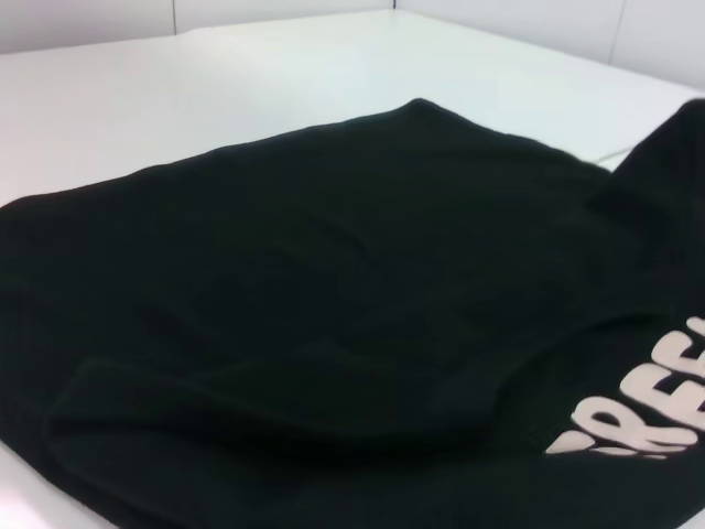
Depth comparison of the spot at (x=469, y=141) and the spot at (x=388, y=424): the farther is the spot at (x=469, y=141).
The 3D distance between the spot at (x=469, y=141) and the spot at (x=175, y=478) comes to 0.434 m.
The spot at (x=630, y=147) has a depth from the camera of 0.627 m.
Comparing how far the spot at (x=542, y=55) and the spot at (x=175, y=478) are from the camera, the farther is the spot at (x=542, y=55).
The depth of the spot at (x=82, y=200) is 0.465 m.
